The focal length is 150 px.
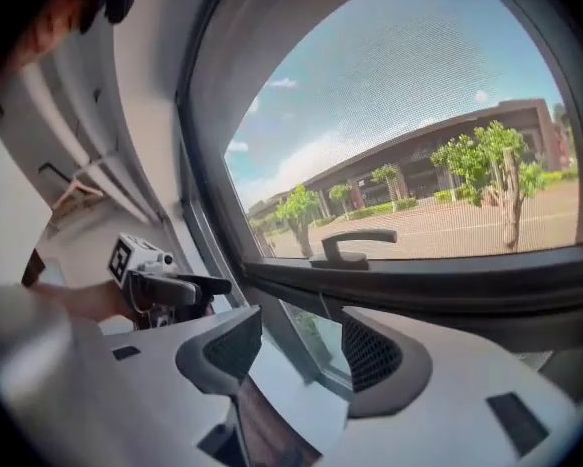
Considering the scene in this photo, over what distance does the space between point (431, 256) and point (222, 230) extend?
0.55 meters

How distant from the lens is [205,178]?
47.0 cm

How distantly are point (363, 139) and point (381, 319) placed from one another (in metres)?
0.21

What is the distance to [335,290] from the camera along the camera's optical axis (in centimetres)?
23.4

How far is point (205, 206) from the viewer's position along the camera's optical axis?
0.49 meters

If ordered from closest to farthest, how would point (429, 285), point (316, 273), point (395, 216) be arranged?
point (429, 285), point (395, 216), point (316, 273)

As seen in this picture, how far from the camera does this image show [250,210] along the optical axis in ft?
1.54

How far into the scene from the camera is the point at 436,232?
0.14 metres

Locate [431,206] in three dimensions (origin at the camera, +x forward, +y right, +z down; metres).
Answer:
(0.142, 0.172, -0.034)

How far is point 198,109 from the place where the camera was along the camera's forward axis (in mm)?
387

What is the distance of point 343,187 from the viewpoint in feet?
0.74

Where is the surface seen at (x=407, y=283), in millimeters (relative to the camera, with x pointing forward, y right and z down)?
(148, 139, 61)

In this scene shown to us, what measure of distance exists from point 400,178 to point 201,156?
571 millimetres

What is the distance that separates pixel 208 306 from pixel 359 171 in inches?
12.31

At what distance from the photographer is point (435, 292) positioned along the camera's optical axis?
4.69 inches

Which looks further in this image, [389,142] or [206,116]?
[206,116]

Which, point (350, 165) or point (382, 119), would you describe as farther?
point (350, 165)

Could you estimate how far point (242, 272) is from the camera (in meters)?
0.53

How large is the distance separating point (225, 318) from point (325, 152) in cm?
25.2

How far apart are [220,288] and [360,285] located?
21.1 cm

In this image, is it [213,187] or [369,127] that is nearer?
[369,127]

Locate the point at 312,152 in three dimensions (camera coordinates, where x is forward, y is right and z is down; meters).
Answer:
(0.242, 0.035, -0.141)

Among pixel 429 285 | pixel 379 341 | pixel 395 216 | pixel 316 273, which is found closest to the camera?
pixel 379 341
